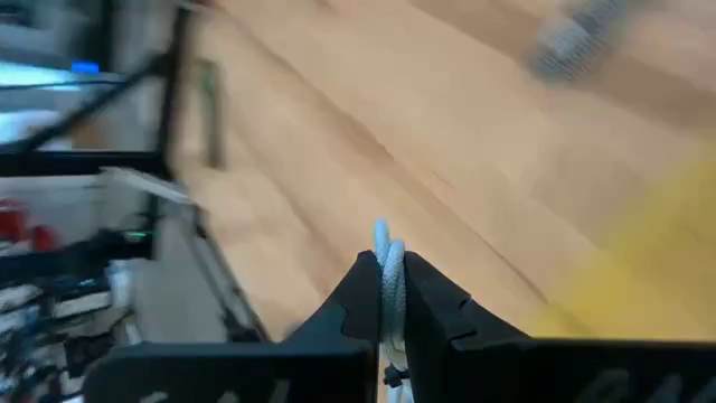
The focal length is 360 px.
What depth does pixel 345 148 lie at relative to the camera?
364mm

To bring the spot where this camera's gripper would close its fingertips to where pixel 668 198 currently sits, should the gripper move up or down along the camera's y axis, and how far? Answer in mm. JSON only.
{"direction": "up", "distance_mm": 21}

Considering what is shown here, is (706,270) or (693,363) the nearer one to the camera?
(693,363)

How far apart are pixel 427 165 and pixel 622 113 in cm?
13.3

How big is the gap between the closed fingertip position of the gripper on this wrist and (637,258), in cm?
17.7

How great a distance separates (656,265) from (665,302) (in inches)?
0.80

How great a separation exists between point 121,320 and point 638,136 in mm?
5308

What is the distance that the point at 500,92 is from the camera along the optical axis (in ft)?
0.820

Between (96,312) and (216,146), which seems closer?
(216,146)

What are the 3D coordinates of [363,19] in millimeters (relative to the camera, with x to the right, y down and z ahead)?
(8, -170, 332)

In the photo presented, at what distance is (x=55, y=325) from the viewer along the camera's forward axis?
406.0 centimetres

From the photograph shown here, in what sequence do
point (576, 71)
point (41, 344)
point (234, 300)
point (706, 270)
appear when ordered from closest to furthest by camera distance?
point (706, 270), point (576, 71), point (234, 300), point (41, 344)

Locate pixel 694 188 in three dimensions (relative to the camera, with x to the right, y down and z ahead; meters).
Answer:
(0.174, -0.008, 0.184)

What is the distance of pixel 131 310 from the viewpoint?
414.1 cm

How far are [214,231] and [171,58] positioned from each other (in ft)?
0.991

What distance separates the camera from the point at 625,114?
7.94 inches

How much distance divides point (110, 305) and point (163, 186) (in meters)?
4.707

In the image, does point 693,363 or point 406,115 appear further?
point 406,115

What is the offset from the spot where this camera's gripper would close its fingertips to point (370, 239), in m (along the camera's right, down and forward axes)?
(0.005, 0.015, 0.241)

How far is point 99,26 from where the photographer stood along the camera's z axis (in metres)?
0.877

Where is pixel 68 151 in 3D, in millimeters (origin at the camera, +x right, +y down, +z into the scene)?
(-485, -89, 607)

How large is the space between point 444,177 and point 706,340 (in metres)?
0.177

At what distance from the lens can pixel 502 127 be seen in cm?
25.1

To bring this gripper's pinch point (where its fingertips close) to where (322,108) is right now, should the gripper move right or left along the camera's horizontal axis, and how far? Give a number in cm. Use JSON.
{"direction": "left", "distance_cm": 4.4}

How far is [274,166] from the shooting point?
459 millimetres

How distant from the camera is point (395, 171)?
322 mm

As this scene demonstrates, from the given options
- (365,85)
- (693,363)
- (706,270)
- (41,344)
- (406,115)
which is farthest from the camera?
(41,344)
